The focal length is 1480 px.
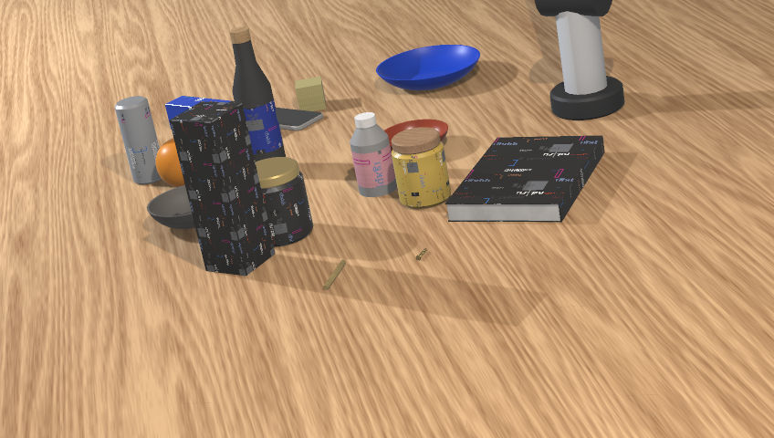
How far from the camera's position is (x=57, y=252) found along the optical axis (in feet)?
7.100

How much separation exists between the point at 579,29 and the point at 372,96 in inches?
17.94

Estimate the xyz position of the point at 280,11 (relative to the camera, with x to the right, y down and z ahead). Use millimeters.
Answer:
(-230, -449, 3203)

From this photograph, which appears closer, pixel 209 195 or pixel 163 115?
pixel 209 195

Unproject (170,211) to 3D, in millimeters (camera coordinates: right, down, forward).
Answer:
(-323, -12, 2205)

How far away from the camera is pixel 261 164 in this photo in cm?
205.6

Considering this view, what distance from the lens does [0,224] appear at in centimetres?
231.0

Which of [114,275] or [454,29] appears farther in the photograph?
[454,29]

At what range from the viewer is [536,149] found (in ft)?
7.027

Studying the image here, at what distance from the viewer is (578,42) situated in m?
2.262

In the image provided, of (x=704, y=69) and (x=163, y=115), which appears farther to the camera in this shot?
(x=163, y=115)

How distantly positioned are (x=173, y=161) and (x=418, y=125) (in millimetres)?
387

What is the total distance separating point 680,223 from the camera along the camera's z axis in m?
1.898

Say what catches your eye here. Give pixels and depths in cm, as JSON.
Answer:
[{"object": "box", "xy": [223, 187], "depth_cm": 192.6}, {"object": "book", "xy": [527, 179], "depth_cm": 204.5}]

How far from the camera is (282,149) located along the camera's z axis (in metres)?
2.303

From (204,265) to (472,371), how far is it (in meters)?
0.513

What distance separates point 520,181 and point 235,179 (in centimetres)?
39.8

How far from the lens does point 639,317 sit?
169.0 centimetres
